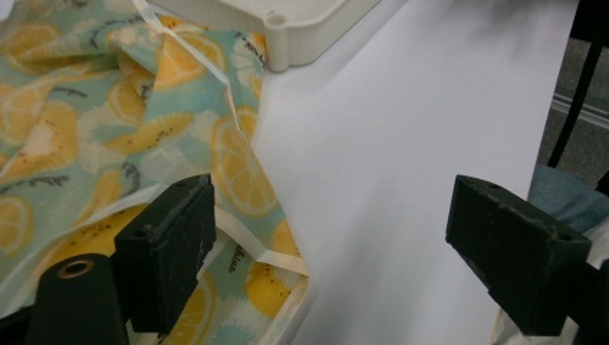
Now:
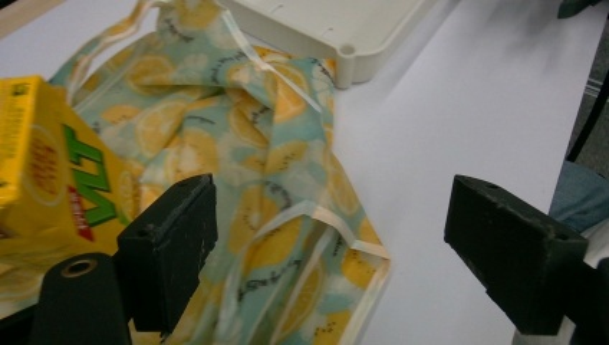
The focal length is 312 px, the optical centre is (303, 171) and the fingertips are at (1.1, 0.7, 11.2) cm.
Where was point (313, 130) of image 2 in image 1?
[206, 100]
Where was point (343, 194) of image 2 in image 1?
[245, 186]
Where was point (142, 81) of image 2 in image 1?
[24, 55]
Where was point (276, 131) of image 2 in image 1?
[154, 100]
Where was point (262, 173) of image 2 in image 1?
[127, 154]
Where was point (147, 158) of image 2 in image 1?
[9, 146]
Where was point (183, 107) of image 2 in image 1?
[58, 80]
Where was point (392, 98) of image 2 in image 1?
[337, 83]
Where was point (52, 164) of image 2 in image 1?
out of view
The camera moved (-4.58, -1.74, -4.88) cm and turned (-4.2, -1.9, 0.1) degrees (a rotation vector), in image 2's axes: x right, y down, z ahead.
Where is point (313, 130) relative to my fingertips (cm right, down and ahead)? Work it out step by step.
Match in image 1: (206, 100)
Lens distortion: small
Corrected for the turn = (206, 100) rotated by (4.2, 1.9, -0.1) degrees = (215, 76)
Disparity in x = 215 - 313 = -98 px
Pixels from centre = 215 - 303 = -88 px
Depth = (focal length * move right - pixels from centre * move ahead) / disparity = (312 * (-4.58) - (-88) * (-4.88)) / (-98) = (-1428.96 - 429.44) / (-98) = -1858.4 / (-98) = 19.0 cm
Right of the camera = (x - centre x) * depth / focal length = (313 - 303) * 19.0 / 312 = 0.6 cm
Down from the camera = (y - centre y) * depth / focal length = (130 - 171) * 19.0 / 312 = -2.5 cm
Offset = (right, down, depth) - fingertips = (0.6, -2.5, 19.0) - (1.1, 0.7, 11.2) = (-0.5, -3.2, 7.8) cm
Would closing now pinch that exact spot? no
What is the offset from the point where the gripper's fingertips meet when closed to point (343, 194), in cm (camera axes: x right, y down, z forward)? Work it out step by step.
Match in image 1: (245, 186)
Lens distortion: small
Corrected for the turn = (245, 186) rotated by (4.2, 1.9, -0.1) degrees = (256, 163)
Disparity in x = 256 - 343 = -87 px
Pixels from centre = 256 - 303 = -47 px
Depth = (focal length * move right - pixels from centre * move ahead) / disparity = (312 * (-4.58) - (-47) * (-4.88)) / (-87) = (-1428.96 - 229.36) / (-87) = -1658.32 / (-87) = 19.1 cm
Right of the camera = (x - centre x) * depth / focal length = (343 - 303) * 19.1 / 312 = 2.4 cm
Down from the camera = (y - centre y) * depth / focal length = (194 - 171) * 19.1 / 312 = 1.4 cm
Offset = (right, down, depth) - fingertips = (2.4, 1.4, 19.1) - (1.1, 0.7, 11.2) = (1.3, 0.7, 7.9) cm
Would closing now pinch that exact spot? no
